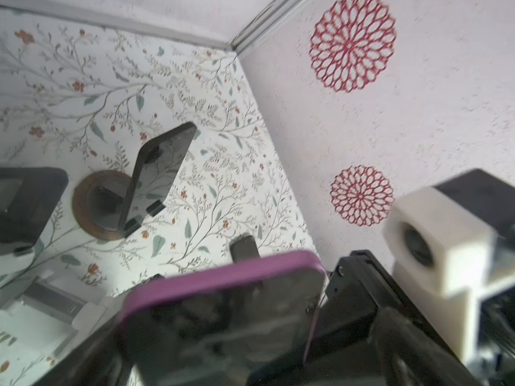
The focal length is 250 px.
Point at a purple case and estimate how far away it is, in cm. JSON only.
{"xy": [207, 325], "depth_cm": 8.7}
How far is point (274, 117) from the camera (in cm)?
79.2
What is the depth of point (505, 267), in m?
0.103
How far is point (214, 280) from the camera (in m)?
0.080
